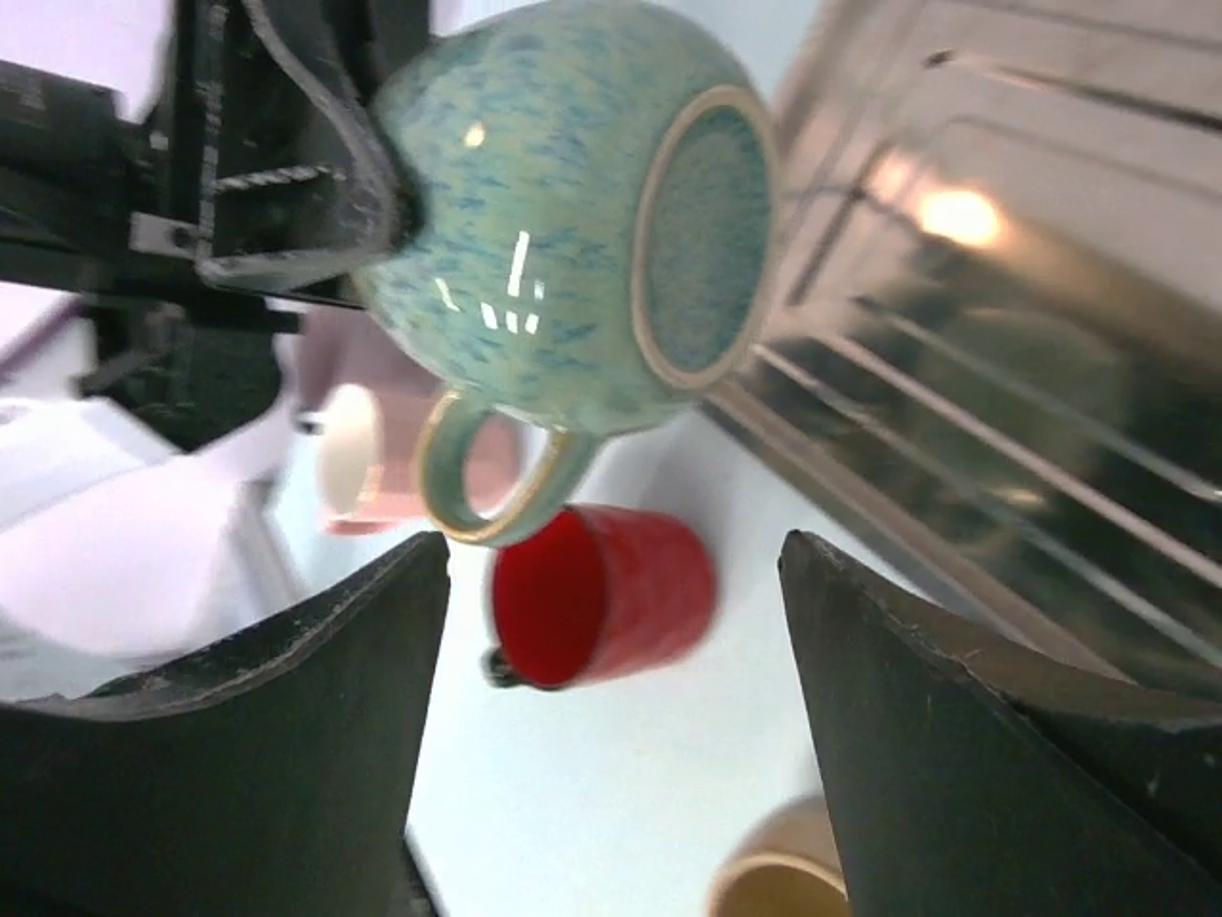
If you cropped rows off the top of the photo one at a time, which of the red mug near (583,625) or the tan mug near (774,854) would disappear first?
The red mug
If the true camera distance of the tan mug near (774,854) were mistakenly recorded as the distance of the red mug near (583,625), would the recorded value for the red mug near (583,625) be too high or too low?
Too low
Suppose someone at the camera is told the tan mug near (774,854) is leftward of the red mug near (583,625). Were they told the truth?
No
To approach the tan mug near (774,854) from the side away from the red mug near (583,625), do I come in from the right or left, in the camera view?
Right
